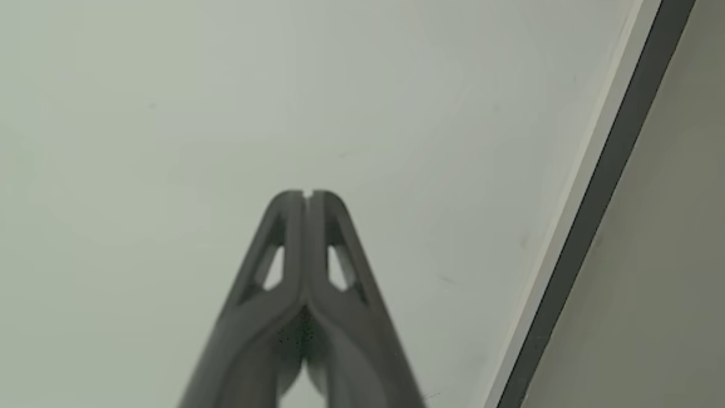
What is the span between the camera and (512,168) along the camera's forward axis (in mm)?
813

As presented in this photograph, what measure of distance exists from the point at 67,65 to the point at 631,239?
2.365 feet

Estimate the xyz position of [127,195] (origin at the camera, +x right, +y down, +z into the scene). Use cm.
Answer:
(-29.9, -1.1, 75.9)

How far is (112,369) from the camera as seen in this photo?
3.067 feet

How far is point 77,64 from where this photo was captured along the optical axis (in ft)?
2.14

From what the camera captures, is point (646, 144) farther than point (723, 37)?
Yes

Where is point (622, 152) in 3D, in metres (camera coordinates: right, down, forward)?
(0.332, -0.067, 0.813)

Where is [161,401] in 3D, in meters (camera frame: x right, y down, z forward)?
(-0.327, 0.317, 0.988)

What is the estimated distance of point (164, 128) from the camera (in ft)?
2.34

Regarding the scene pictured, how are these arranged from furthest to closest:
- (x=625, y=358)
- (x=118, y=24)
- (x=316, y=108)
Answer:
(x=625, y=358), (x=316, y=108), (x=118, y=24)

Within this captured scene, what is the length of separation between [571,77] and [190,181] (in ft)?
1.58

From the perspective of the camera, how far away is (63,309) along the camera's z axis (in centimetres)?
85.4

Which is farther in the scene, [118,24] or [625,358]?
[625,358]

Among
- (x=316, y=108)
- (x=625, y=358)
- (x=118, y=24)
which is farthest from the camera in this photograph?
(x=625, y=358)

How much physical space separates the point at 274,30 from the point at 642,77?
440 mm

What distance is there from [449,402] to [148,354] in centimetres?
50.4

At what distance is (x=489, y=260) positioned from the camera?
90.1cm

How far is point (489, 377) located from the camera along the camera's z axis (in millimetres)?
1052

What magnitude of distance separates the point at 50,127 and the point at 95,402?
50.0 centimetres

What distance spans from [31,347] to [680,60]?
37.51 inches

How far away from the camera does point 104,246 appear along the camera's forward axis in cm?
80.1

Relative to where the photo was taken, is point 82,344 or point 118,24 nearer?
point 118,24

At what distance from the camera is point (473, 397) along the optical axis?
107.9 cm
